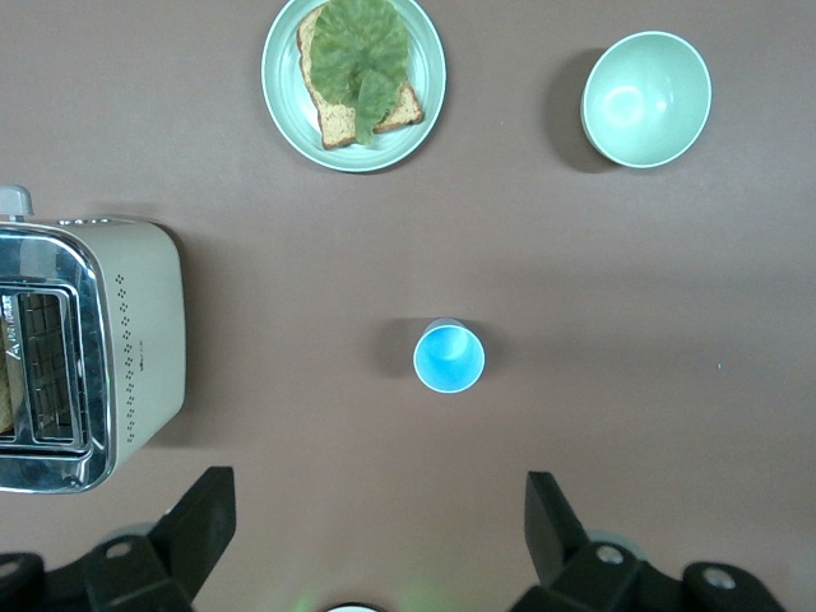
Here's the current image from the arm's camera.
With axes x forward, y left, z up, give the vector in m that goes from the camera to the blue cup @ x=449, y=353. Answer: (0.613, -0.046, -0.052)
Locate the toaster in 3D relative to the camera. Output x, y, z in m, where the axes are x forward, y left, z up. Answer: (0.424, 0.276, 0.010)
